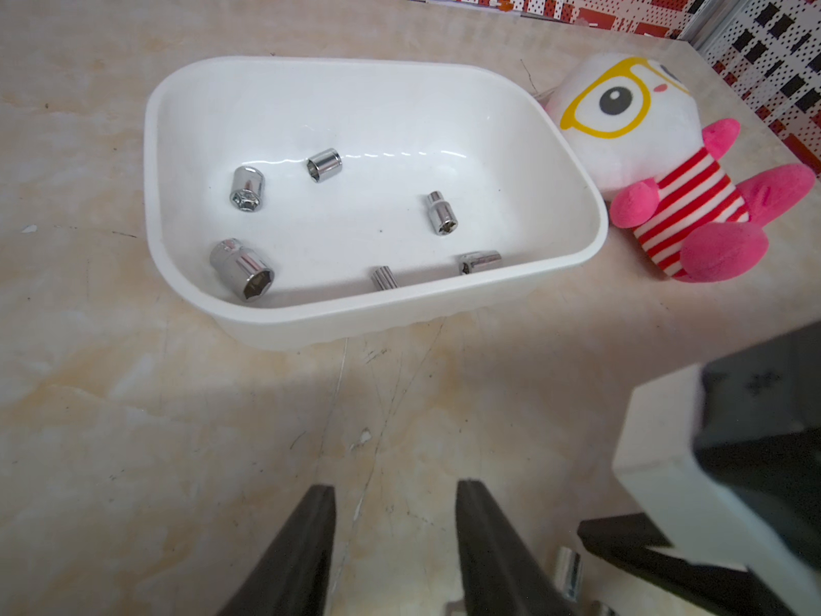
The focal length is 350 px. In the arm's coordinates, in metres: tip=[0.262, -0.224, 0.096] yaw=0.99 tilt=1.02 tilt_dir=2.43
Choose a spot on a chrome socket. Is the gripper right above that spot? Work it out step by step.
Chrome socket: pixel (243, 270)
Going straight down, the gripper lands at: (355, 510)
Offset right in the picture ≈ -0.071 m
Offset up in the picture ≈ 0.106 m
Picture right, in the arm's axes = (cos(yaw), sin(yaw)) = (cos(0.99), sin(0.99)) = (0.549, 0.836)
Picture up, in the arm's axes = (-sin(yaw), cos(yaw)) = (-0.836, 0.549)
Move = offset right × picture right + offset up × picture up = -0.071 × (0.549, 0.836) + 0.106 × (-0.836, 0.549) = (-0.128, -0.001) m
Goal = tip + move = (0.262, -0.224) + (-0.128, -0.001) = (0.134, -0.225) m
Length of the move = √((-0.128)² + (-0.001)²) = 0.128 m
Lined up (within 0.02 m)? 0.128 ≥ 0.02, so no
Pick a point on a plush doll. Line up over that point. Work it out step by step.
Plush doll: pixel (623, 110)
Going straight down, the gripper lands at: (355, 510)
Offset right in the picture ≈ 0.174 m
Offset up in the picture ≈ 0.240 m
Picture right, in the arm's axes = (cos(yaw), sin(yaw)) = (cos(0.99), sin(0.99)) = (0.549, 0.836)
Picture up, in the arm's axes = (-sin(yaw), cos(yaw)) = (-0.836, 0.549)
Move = offset right × picture right + offset up × picture up = 0.174 × (0.549, 0.836) + 0.240 × (-0.836, 0.549) = (-0.105, 0.277) m
Goal = tip + move = (0.262, -0.224) + (-0.105, 0.277) = (0.157, 0.053) m
Length of the move = √((-0.105)² + 0.277²) = 0.296 m
Lined up before moving (within 0.02 m)? 0.296 ≥ 0.02, so no
